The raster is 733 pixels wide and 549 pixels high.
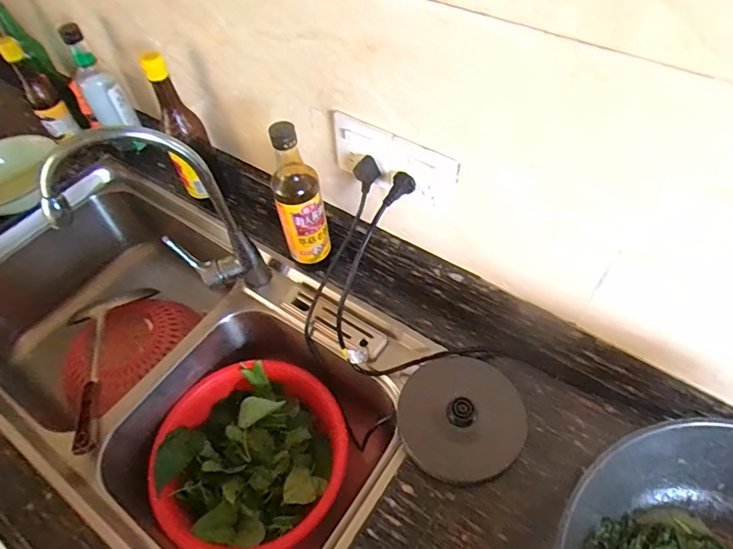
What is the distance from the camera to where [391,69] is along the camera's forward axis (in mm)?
499

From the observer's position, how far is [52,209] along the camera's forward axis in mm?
559

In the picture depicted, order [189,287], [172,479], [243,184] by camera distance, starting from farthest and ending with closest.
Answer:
[189,287] > [243,184] > [172,479]

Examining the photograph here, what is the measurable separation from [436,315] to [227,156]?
45.0cm

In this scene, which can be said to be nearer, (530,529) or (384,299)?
(530,529)

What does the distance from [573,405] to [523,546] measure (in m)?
0.182

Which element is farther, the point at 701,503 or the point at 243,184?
the point at 243,184

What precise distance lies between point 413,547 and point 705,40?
1.758 feet

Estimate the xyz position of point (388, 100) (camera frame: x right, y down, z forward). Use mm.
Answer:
(25, -197, 532)

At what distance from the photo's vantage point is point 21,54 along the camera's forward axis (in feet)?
2.878

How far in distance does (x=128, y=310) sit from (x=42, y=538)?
0.395 m

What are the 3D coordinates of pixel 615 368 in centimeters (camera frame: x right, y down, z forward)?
(31.5, 11.9, 59.0)

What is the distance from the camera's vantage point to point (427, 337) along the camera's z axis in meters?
0.667

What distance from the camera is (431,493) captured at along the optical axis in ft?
1.818

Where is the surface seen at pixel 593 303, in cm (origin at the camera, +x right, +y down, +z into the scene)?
(27.0, 3.5, 55.5)

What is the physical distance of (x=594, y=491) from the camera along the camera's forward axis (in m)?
0.430

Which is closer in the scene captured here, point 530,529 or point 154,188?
point 530,529

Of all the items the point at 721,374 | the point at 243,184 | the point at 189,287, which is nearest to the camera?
the point at 721,374

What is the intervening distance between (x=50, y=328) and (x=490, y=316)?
83.3 centimetres

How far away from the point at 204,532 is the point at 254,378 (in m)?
0.227

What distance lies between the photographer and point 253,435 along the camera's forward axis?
2.421ft

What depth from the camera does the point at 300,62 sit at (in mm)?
585

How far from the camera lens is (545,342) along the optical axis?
0.636 meters
